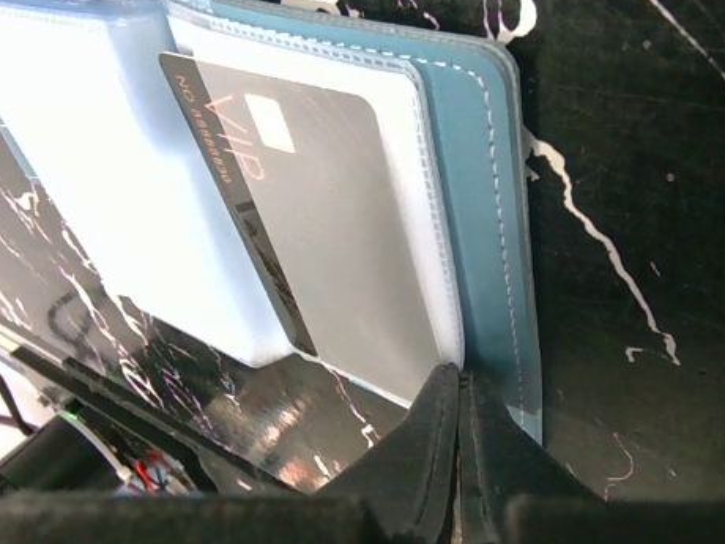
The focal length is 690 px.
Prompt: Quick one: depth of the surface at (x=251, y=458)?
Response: Maybe 31.4 cm.

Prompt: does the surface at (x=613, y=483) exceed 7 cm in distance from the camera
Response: Yes

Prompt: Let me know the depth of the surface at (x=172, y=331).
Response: It's roughly 27.0 cm from the lens.

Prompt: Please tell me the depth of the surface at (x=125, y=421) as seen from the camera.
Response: About 42.8 cm from the camera.

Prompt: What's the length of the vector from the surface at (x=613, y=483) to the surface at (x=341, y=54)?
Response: That's roughly 10.6 cm.

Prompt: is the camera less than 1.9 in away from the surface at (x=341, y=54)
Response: No

